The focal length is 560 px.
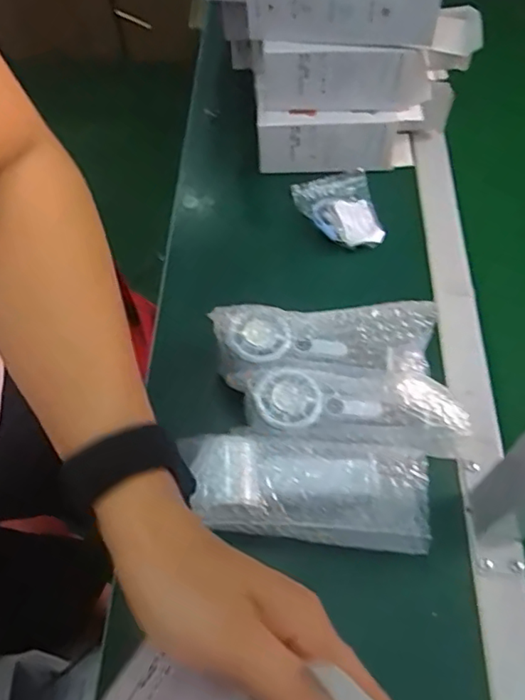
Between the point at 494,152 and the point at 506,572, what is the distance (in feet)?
2.55

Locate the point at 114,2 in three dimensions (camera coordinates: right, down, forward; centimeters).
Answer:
(-47.8, -111.9, 180.3)

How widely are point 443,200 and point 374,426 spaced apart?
31.8cm

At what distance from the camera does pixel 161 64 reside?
5.953 ft

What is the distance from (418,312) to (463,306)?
0.13 meters

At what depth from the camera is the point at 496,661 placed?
43.1 cm

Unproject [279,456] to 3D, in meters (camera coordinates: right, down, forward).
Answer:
(0.014, 0.087, 0.457)

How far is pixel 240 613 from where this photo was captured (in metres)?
0.23

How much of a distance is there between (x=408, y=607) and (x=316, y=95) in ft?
1.78

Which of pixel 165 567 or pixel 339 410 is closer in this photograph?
pixel 165 567

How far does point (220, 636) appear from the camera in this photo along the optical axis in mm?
218

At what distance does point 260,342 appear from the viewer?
0.51 metres

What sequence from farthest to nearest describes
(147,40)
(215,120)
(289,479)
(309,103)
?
(147,40), (215,120), (309,103), (289,479)

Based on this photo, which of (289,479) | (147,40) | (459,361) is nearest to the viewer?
(289,479)

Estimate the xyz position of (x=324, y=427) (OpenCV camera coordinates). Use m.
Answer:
(0.053, 0.066, 0.478)

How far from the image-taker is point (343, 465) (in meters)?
0.46

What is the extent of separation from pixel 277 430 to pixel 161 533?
0.23 metres

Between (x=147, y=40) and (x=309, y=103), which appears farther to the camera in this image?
(x=147, y=40)

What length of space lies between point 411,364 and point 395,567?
0.18m

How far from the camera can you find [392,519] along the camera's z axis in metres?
0.44

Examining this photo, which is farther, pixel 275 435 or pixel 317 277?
pixel 317 277

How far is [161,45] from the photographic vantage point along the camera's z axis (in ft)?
6.01

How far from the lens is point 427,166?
2.254ft
